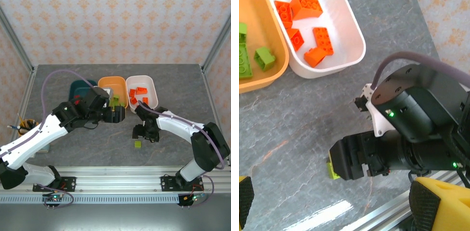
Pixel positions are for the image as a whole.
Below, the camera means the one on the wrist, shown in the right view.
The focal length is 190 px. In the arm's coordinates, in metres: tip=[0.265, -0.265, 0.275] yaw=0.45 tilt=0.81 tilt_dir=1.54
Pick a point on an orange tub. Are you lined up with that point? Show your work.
Orange tub: pixel (281, 67)
Spot straight below the gripper: (266, 170)
Error right in the image ≈ 0.007 m
Error up in the image ≈ 0.172 m
Image right, in the arm's axes = (cos(yaw), sin(yaw)) = (cos(0.45), sin(0.45)) = (0.900, 0.435)
Image up, in the arm's axes = (-sin(yaw), cos(yaw)) = (-0.435, 0.900)
Move = error right × image right + error up × image up = 0.007 × (0.900, 0.435) + 0.172 × (-0.435, 0.900) = (-0.069, 0.158) m
Target = tip + move = (0.265, -0.265) + (-0.069, 0.158) = (0.196, -0.107) m
Length of the move = √((-0.069)² + 0.158²) = 0.172 m
Lined up (within 0.02 m)? 0.172 ≥ 0.02, so no
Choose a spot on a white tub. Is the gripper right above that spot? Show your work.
White tub: pixel (353, 45)
Spot straight below the gripper: (266, 170)
Error right in the image ≈ 0.156 m
Error up in the image ≈ 0.257 m
Image right, in the arm's axes = (cos(yaw), sin(yaw)) = (cos(0.45), sin(0.45)) = (0.900, 0.435)
Image up, in the arm's axes = (-sin(yaw), cos(yaw)) = (-0.435, 0.900)
Move = error right × image right + error up × image up = 0.156 × (0.900, 0.435) + 0.257 × (-0.435, 0.900) = (0.029, 0.299) m
Target = tip + move = (0.265, -0.265) + (0.029, 0.299) = (0.294, 0.034) m
Length of the move = √(0.029² + 0.299²) = 0.300 m
Lined up (within 0.02 m)? 0.300 ≥ 0.02, so no
